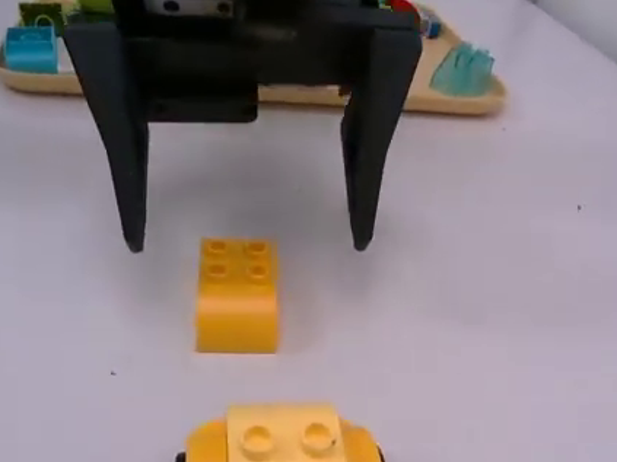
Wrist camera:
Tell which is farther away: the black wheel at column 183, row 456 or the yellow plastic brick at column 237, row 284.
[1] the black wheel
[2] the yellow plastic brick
2
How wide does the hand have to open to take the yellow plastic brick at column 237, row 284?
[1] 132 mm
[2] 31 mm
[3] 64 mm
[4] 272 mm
2
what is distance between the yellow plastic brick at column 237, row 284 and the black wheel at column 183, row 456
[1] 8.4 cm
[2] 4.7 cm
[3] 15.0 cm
1
